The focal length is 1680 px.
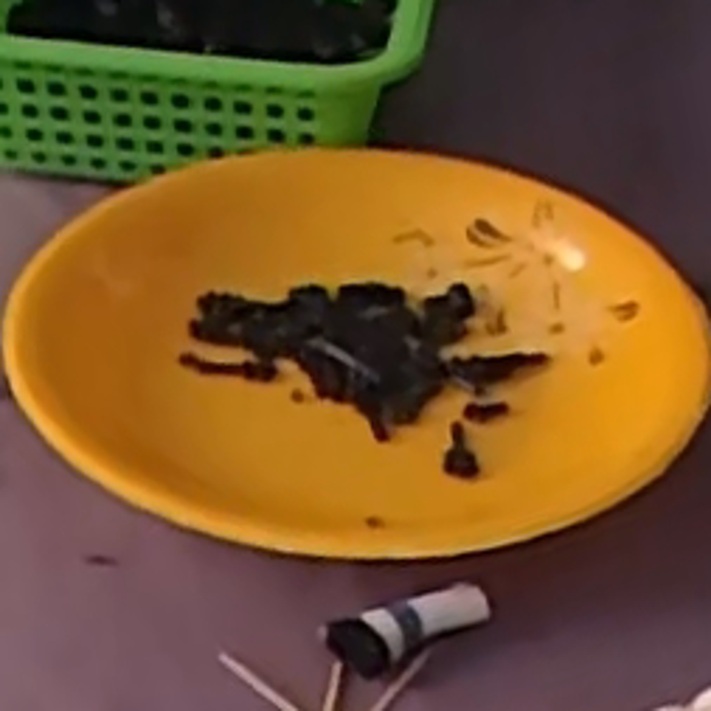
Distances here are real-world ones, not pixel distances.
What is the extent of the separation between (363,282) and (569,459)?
144 mm

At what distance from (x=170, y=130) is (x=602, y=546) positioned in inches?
10.75

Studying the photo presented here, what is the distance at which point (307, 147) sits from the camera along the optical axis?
2.308ft

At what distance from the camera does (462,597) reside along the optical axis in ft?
1.71

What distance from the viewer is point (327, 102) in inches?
27.20

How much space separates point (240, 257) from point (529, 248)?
11.7 cm

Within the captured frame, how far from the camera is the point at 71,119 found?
0.72m

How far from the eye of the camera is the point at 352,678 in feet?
1.66

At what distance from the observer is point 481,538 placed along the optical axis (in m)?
0.52

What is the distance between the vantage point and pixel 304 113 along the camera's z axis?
695 millimetres

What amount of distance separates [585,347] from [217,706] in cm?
22.3

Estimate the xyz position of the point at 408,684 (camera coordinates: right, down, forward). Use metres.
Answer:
(0.016, 0.099, 0.503)

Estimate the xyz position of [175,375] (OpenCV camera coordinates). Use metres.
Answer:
(-0.066, 0.007, 0.617)

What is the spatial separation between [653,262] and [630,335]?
0.03 m

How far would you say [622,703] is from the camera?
51.5 centimetres

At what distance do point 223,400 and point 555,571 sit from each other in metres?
0.14

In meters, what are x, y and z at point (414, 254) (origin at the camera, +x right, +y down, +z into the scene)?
(0.024, -0.041, 0.684)

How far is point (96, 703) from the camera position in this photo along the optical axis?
0.49 meters
